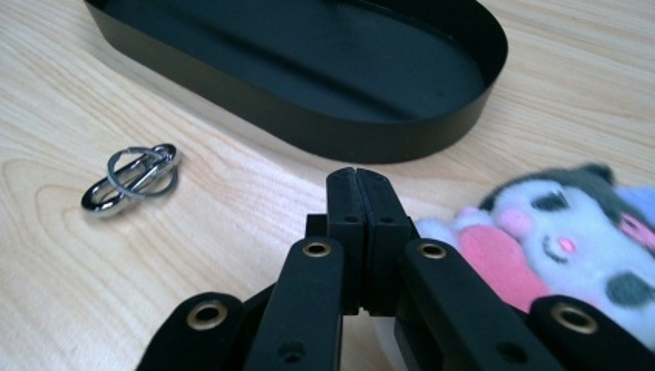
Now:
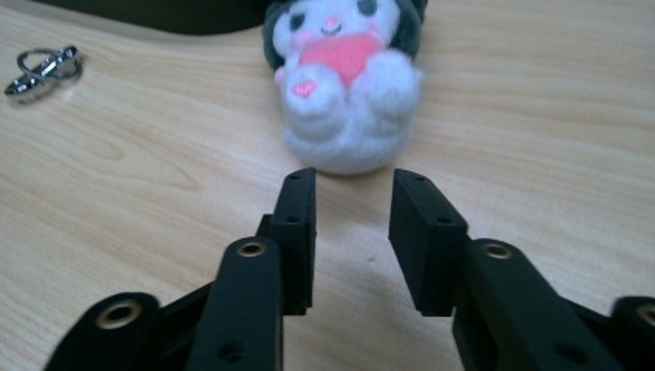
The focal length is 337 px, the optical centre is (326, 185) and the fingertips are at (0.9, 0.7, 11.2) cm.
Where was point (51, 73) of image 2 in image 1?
[144, 187]
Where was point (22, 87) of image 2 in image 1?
[108, 204]
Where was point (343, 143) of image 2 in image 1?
out of view
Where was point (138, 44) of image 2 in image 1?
[250, 152]
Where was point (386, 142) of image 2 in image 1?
out of view
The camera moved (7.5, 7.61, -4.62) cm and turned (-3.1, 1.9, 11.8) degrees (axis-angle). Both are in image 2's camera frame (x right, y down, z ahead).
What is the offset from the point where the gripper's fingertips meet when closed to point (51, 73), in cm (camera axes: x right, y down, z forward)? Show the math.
In image 1: (144, 187)
Lens distortion: small
With the camera's turn undone = (144, 187) rotated by (3.1, -1.9, -11.8) degrees = (132, 208)
Disparity in y = 208 - 73 = 135 px
Pixels from centre = 208 - 185 = 23 px
Depth = (focal length · move down - pixels from centre · move ahead) / disparity = (337 · 7.61 - 23 · (-4.62)) / 135 = (2564.57 - (-106.26)) / 135 = 2670.83 / 135 = 19.8 cm
Right of the camera = (x - centre x) · depth / focal length = (51 - 326) · 19.8 / 337 = -16.2 cm
Down from the camera = (y - centre y) · depth / focal length = (73 - 185) · 19.8 / 337 = -6.6 cm
From the fingertips = (right, down, depth) - fingertips = (-16.2, -6.6, 19.8) - (0.9, 0.7, 11.2) = (-17.1, -7.3, 8.6) cm
Between the fingers? no
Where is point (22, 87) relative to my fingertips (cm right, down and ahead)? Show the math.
In image 1: (108, 204)
Lens distortion: small
With the camera's turn undone = (108, 204) rotated by (3.1, -1.9, -11.8) degrees = (100, 232)
Disparity in y = 232 - 87 = 145 px
Pixels from centre = 232 - 185 = 47 px
Depth = (focal length · move down - pixels from centre · move ahead) / disparity = (337 · 7.61 - 47 · (-4.62)) / 145 = (2564.57 - (-217.14)) / 145 = 2781.71 / 145 = 19.2 cm
Right of the camera ≈ -17.5 cm
Down from the camera ≈ -5.6 cm
From the fingertips = (right, down, depth) - fingertips = (-17.5, -5.6, 19.2) - (0.9, 0.7, 11.2) = (-18.4, -6.3, 8.0) cm
Between the fingers? no
